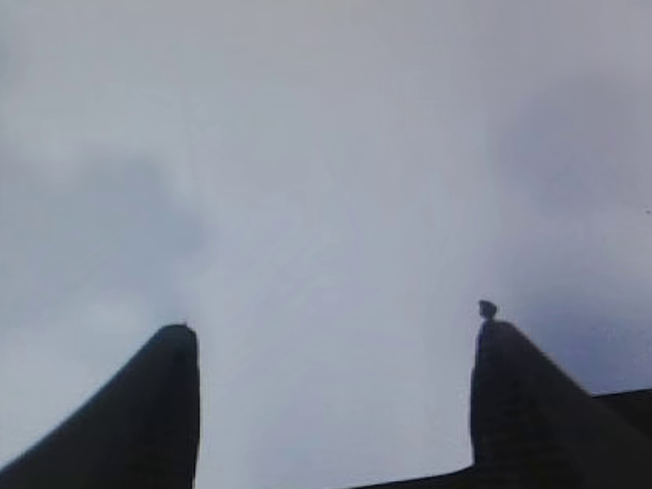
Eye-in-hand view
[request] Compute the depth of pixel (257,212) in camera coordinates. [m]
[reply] 0.363
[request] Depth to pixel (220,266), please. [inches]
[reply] 14.2
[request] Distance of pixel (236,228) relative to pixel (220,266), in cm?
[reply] 2.0
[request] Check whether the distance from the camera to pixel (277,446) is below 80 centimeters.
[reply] Yes.
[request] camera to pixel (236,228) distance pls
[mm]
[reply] 362
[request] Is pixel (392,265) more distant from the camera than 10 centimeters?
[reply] Yes.
